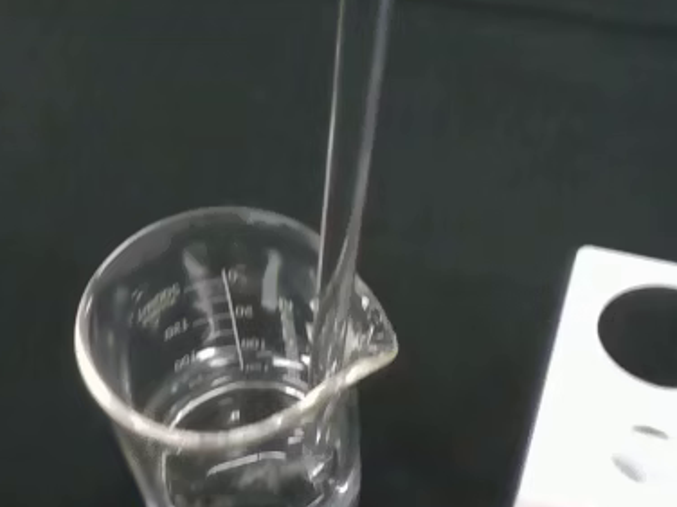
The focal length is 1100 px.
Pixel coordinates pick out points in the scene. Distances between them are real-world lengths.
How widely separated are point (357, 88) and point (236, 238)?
169mm

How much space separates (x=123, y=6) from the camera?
470mm

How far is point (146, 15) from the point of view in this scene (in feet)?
1.530

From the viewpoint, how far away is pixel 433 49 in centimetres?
44.8

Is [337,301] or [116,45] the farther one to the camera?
[116,45]

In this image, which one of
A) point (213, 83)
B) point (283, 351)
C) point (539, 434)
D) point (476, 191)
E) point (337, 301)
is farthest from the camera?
point (213, 83)

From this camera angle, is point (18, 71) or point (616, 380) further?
point (18, 71)

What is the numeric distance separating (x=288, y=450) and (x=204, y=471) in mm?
20

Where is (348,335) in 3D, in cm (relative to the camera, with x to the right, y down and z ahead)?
(0.2, 2.0, 26.7)

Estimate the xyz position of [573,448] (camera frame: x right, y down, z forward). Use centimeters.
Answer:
(5.1, 4.3, 24.5)

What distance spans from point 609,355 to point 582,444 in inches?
1.10

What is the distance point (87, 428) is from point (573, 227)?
0.589ft

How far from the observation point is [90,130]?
426 mm

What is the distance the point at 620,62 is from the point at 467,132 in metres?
0.069

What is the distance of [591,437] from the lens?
24.6cm

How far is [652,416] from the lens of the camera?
9.83 inches

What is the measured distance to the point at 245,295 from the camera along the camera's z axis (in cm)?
29.7

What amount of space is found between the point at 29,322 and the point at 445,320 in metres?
0.141

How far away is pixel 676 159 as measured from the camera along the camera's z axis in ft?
1.340

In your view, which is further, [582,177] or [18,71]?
[18,71]

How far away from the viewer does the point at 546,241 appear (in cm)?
38.7

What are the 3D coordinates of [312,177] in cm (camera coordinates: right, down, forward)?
(-1.0, -2.8, 40.8)

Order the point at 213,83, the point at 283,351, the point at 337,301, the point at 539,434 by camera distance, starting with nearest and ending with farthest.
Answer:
the point at 539,434 < the point at 337,301 < the point at 283,351 < the point at 213,83
